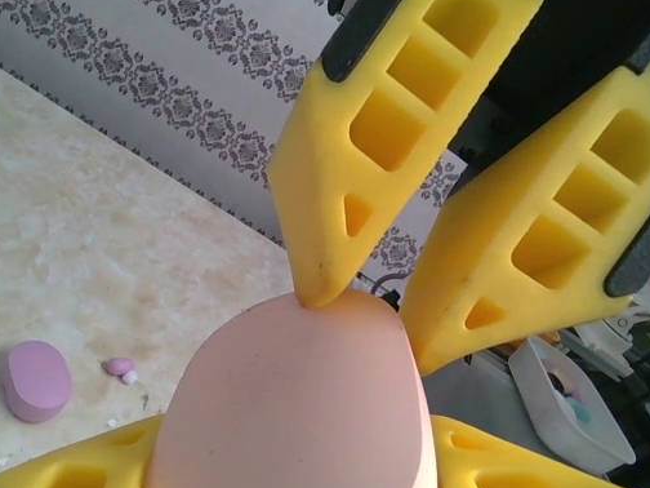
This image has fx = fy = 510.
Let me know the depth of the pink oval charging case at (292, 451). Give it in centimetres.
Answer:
Approx. 6.5 centimetres.
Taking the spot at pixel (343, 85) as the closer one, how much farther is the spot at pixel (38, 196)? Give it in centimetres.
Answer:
Approx. 44.1 centimetres.
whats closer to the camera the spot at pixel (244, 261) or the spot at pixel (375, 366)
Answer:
The spot at pixel (375, 366).
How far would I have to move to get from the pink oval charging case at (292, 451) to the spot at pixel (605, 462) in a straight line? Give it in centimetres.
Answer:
Approx. 88.8 centimetres.
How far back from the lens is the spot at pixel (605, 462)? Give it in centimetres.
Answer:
Approx. 77.9 centimetres.
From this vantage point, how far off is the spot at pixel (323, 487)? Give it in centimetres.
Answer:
Approx. 6.0 centimetres.
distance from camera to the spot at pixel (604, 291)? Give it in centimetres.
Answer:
Approx. 8.9 centimetres.
